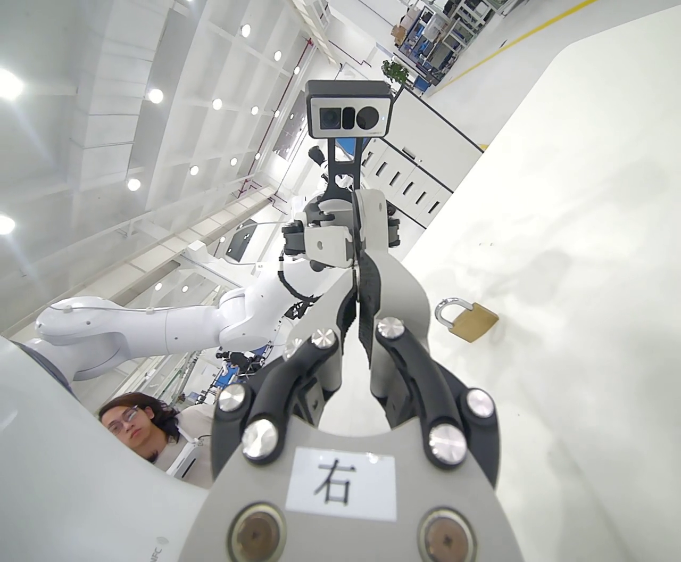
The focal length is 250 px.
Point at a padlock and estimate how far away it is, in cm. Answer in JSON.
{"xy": [470, 318], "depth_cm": 27.1}
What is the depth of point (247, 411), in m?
0.07
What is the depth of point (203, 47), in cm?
333.1
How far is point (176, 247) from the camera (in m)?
4.75
